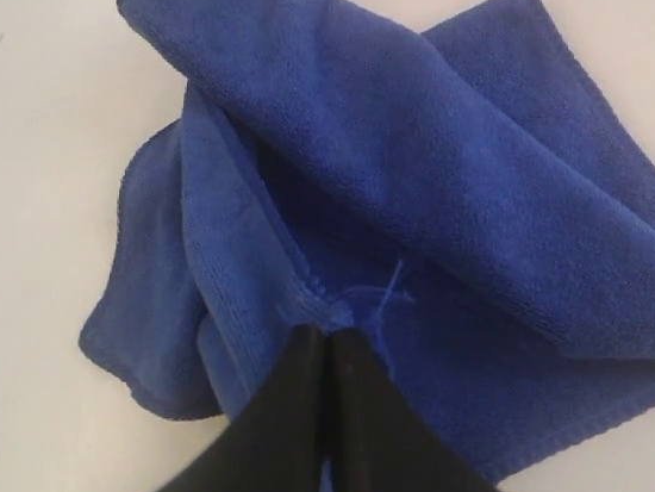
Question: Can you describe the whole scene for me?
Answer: Crumpled blue fabric with a soft, towel-like texture lies in folds on a pale, plain surface. Dark gripper fingers reach in from the bottom edge, close to the cloth. A few loose light-blue threads stick out near the middle.

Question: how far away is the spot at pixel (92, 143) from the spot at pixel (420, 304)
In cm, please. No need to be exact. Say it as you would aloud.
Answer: nineteen centimetres

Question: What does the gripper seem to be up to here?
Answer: Probably picking up or folding cloth

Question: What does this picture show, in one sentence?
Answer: A dark gripper is positioned over rumpled blue, towel-like cloth on a light-coloured surface.

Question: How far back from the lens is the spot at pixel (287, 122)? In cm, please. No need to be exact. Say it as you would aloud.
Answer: twenty-two centimetres

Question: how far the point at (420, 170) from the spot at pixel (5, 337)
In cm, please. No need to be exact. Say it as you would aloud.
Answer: twenty centimetres

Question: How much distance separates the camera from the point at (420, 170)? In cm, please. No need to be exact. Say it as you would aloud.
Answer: twenty-two centimetres

